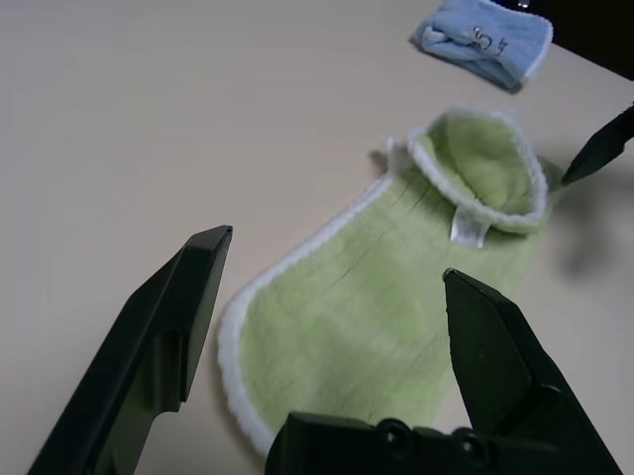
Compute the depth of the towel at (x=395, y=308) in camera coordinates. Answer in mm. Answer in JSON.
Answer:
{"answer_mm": 226}
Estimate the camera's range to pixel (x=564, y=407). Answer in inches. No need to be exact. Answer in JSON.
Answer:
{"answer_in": 3}
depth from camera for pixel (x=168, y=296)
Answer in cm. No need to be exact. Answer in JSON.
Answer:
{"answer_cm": 9}
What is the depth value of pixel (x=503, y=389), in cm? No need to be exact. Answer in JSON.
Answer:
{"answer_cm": 9}
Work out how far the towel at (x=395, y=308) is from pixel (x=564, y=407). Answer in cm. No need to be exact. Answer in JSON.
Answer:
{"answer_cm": 15}
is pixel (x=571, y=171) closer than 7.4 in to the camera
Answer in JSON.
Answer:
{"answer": false}
